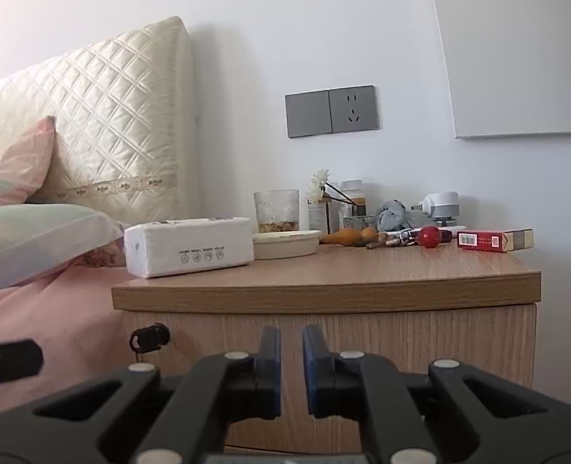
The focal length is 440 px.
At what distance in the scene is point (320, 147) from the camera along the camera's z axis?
0.81 metres

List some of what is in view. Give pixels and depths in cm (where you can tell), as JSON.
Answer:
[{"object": "tissue pack", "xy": [190, 247], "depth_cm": 47.1}, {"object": "glass", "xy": [276, 212]}, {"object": "shallow dish", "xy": [286, 244], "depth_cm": 57.3}]

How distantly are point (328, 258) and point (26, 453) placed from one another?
1.609 feet

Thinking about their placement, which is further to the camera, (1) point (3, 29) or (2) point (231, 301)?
(1) point (3, 29)

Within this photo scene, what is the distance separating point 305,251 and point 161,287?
0.785 feet

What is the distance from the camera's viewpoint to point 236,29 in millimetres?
832

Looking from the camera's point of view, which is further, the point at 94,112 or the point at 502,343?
the point at 94,112

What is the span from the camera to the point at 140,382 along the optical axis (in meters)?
0.08

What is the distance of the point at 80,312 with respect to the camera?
48.8 centimetres

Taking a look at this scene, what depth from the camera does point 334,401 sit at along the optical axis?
0.09m

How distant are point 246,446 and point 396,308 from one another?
0.21 meters

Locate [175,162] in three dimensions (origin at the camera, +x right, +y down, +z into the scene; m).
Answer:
(-0.201, -0.127, 0.772)

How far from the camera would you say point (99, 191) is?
768 millimetres

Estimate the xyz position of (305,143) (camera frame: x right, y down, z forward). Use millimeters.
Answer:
(38, -168, 813)

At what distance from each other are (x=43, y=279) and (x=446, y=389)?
566 millimetres

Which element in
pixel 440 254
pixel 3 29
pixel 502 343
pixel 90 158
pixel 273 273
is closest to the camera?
pixel 502 343

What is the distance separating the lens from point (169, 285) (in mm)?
397

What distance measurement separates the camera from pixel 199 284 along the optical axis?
0.39 meters
